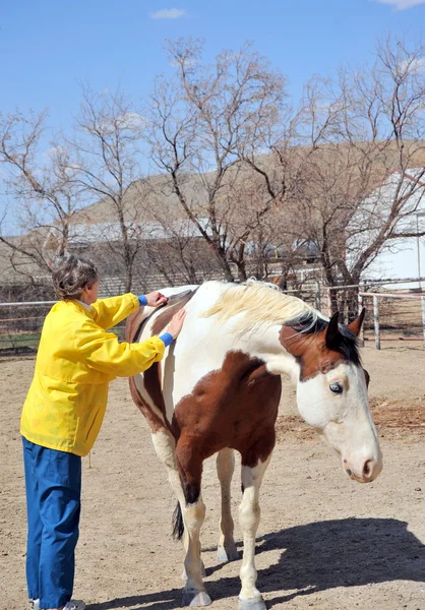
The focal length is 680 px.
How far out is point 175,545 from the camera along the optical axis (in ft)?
13.2

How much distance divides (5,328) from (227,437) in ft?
37.7

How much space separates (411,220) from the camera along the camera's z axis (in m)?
15.4

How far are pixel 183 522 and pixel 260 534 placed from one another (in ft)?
2.47

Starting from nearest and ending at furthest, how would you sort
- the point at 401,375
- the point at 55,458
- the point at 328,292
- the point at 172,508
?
the point at 55,458
the point at 172,508
the point at 401,375
the point at 328,292

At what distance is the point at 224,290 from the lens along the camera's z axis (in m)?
3.43

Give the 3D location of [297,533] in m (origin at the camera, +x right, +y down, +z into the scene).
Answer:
(0.51, 1.38, 4.12)

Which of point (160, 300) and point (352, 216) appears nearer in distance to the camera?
point (160, 300)

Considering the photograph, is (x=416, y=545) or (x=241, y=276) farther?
(x=241, y=276)

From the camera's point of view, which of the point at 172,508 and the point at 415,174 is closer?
the point at 172,508

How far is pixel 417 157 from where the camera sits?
47.8 feet

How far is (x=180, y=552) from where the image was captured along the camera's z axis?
3.91 metres

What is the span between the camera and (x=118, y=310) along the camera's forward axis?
3490mm

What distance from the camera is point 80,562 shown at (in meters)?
3.80

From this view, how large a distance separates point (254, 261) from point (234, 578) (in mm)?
11251

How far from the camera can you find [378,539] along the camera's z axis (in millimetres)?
3900

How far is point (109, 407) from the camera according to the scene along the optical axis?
850 centimetres

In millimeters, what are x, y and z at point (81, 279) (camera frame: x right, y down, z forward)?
(-581, -115, 3035)

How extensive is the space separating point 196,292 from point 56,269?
32.9 inches

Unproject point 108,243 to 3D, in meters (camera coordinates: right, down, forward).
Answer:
(-2.36, -1.39, 15.44)

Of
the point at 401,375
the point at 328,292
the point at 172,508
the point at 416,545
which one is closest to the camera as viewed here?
the point at 416,545

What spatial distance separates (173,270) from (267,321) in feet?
40.1

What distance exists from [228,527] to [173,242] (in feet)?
37.7
